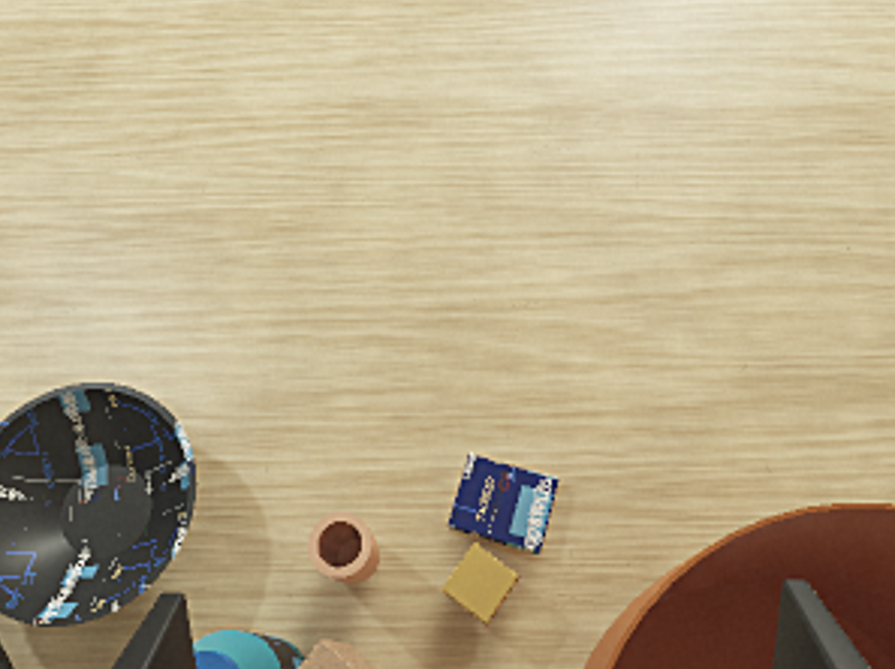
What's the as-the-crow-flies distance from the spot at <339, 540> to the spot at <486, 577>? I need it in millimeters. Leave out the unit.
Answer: 88
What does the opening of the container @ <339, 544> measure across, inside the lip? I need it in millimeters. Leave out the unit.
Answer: 23
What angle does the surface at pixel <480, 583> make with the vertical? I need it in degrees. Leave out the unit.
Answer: 90
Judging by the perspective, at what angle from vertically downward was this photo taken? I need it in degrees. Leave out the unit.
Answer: 21
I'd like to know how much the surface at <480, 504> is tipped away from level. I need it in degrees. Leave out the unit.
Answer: 0
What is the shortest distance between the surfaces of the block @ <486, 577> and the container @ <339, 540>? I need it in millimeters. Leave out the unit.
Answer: 39
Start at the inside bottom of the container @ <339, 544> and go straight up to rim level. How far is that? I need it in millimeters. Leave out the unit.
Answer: 54
